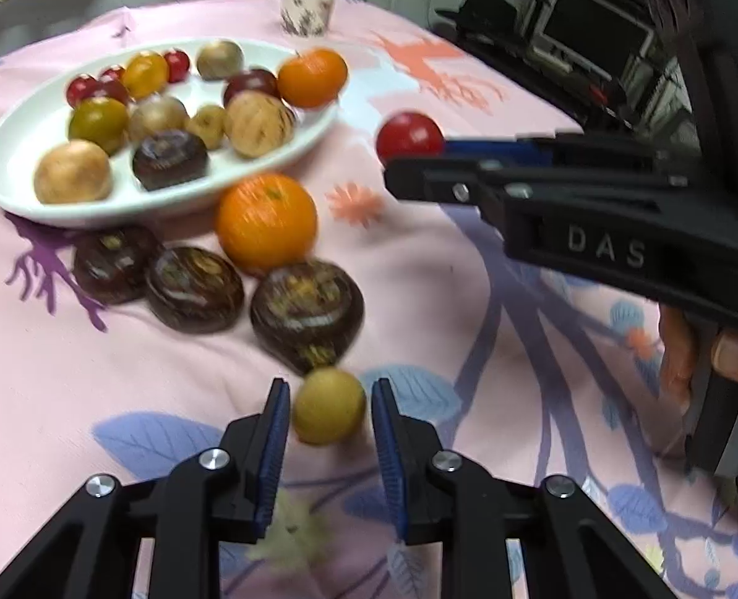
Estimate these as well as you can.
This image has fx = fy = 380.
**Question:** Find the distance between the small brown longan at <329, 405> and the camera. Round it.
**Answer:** About 12cm

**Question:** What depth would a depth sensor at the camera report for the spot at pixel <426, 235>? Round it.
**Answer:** About 21cm

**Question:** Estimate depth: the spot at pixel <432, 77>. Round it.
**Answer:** About 34cm

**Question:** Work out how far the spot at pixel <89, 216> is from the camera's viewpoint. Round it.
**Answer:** About 13cm

